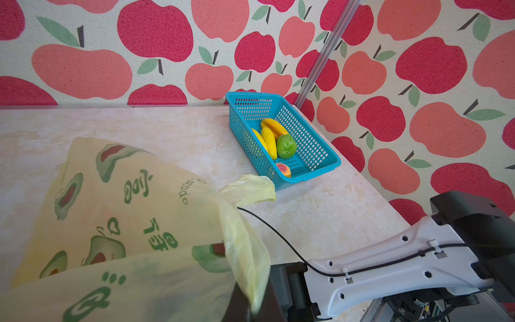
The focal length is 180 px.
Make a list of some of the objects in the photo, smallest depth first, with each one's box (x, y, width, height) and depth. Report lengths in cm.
peach: [32, 44, 100, 56], 45.0 cm
peach: [191, 0, 59, 43], 55.2 cm
green bell pepper: [277, 134, 20, 25], 57.6 cm
peach: [410, 102, 76, 56], 59.0 cm
yellow banana: [261, 127, 16, 33], 60.1 cm
blue plastic basket: [226, 92, 115, 98], 61.1 cm
peach: [377, 0, 64, 41], 61.8 cm
yellow banana: [261, 118, 28, 22], 64.3 cm
peach: [185, 63, 49, 37], 64.5 cm
peach: [278, 16, 37, 42], 72.0 cm
peach: [368, 148, 52, 47], 72.9 cm
peach: [342, 51, 45, 43], 73.4 cm
peach: [261, 73, 31, 23], 83.8 cm
peach: [317, 97, 33, 36], 86.7 cm

